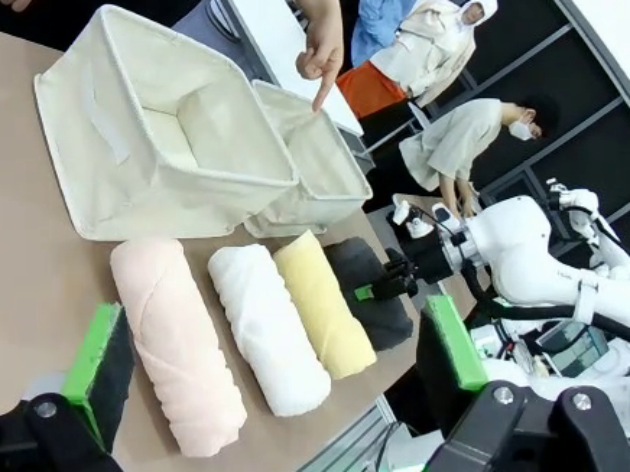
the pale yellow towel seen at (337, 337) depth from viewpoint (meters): 0.696
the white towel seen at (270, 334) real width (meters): 0.077
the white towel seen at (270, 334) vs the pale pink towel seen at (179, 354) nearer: pale pink towel
